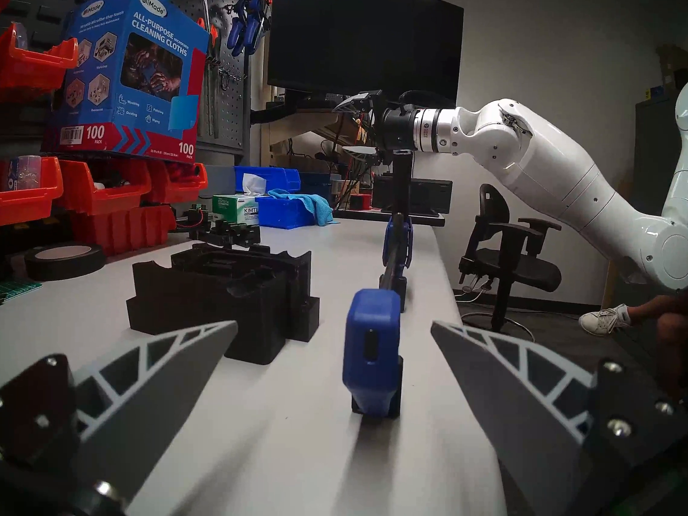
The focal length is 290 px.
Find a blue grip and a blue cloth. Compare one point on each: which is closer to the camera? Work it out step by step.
Blue grip: pixel (370, 370), depth ~ 11.0 cm
Blue cloth: pixel (316, 204), depth ~ 80.5 cm
Depths: 11.0 < 80.5
Closer to the camera: blue grip
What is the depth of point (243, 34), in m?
0.768
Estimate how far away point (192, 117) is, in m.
0.476
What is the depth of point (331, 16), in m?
0.743
